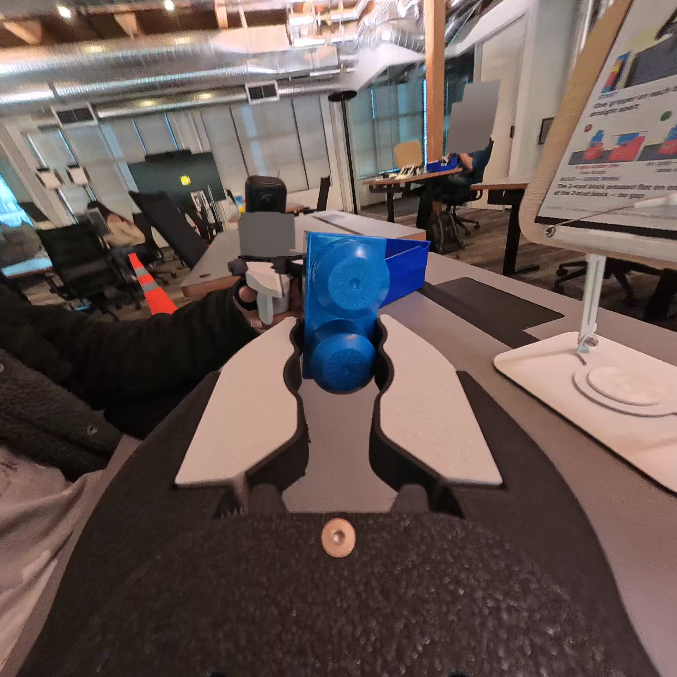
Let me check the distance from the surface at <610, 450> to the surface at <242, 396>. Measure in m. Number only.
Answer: 0.342
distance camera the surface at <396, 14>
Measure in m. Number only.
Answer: 4.184
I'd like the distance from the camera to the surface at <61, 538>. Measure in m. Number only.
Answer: 0.270
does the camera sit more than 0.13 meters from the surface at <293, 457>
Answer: Nope
